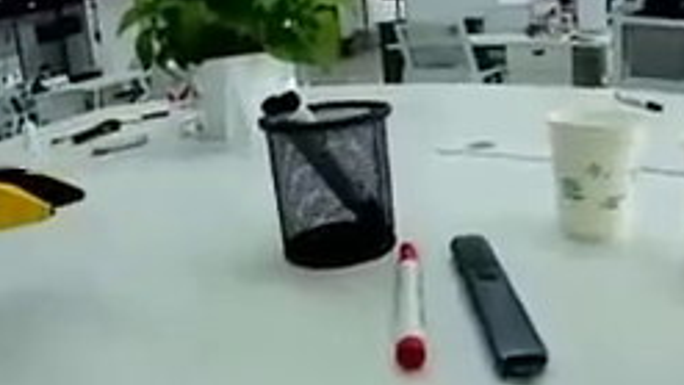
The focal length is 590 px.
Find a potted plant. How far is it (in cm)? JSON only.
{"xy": [234, 18], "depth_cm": 76.3}
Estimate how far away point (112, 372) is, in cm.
29.2
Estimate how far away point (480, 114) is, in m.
0.857
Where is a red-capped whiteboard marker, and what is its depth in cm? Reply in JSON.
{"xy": [411, 311], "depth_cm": 29.8}
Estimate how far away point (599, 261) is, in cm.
34.6
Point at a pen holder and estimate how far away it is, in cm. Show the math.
Pixel: (330, 156)
Opposite edges: (275, 188), (388, 182)
Apparent size = √((388 − 275)² + (188 − 182)²) = 113 px
Physical size ≈ 7.4 cm
Depth = focal length × physical size / apparent size = 590 × 7.4 / 113 = 38.6 cm
